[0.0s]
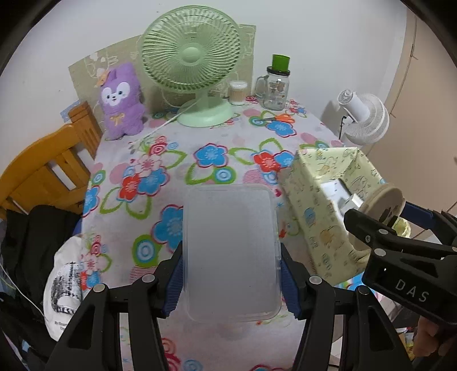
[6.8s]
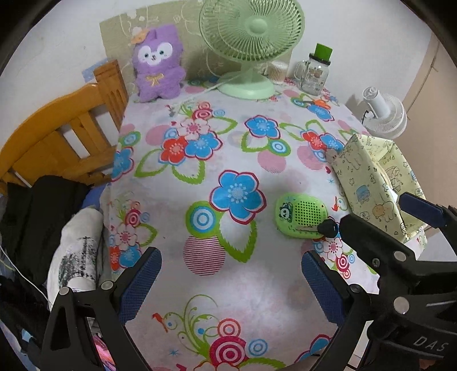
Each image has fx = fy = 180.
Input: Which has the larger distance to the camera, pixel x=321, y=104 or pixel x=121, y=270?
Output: pixel x=321, y=104
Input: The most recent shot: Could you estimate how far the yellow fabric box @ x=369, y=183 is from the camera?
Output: 21.9 cm
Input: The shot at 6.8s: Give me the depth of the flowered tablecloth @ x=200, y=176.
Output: 28.9 cm
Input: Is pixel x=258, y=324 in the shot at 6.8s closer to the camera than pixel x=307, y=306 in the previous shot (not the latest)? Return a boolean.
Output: false
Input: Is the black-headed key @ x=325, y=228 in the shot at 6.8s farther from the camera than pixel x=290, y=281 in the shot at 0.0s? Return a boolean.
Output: true
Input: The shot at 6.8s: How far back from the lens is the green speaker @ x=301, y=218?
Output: 25.8 cm
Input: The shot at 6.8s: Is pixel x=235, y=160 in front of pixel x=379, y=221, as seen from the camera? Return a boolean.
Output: false
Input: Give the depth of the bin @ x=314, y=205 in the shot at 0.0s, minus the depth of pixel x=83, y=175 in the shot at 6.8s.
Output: -34.4 cm
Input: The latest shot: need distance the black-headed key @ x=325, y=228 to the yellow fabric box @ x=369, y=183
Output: 10.7 cm
